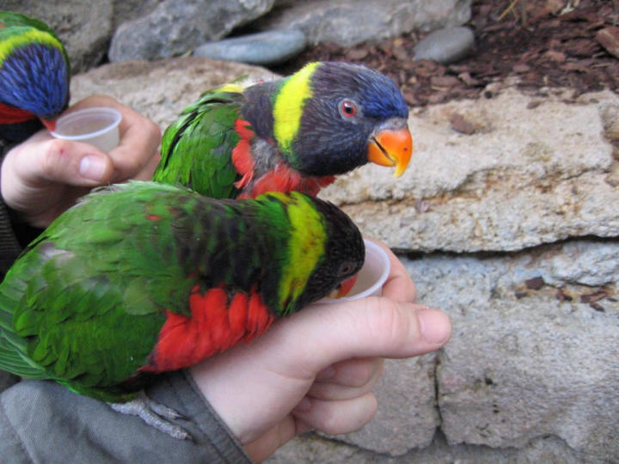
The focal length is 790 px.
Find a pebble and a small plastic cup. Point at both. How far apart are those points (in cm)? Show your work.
Pebble: pixel (256, 47), depth ≈ 78.0 cm
Small plastic cup: pixel (367, 276), depth ≈ 45.6 cm
Offset in the image plane ≈ 22.3 cm
Depth offset = 78.0 - 45.6 = 32.4 cm
Total distance = √(offset in the image plane² + depth offset²) = √(22.3² + 32.4²) = 39.3 cm
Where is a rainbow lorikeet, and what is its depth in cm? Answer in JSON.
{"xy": [287, 131], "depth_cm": 47.1}
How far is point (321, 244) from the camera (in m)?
0.402
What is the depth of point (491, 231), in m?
0.560
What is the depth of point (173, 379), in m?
0.412
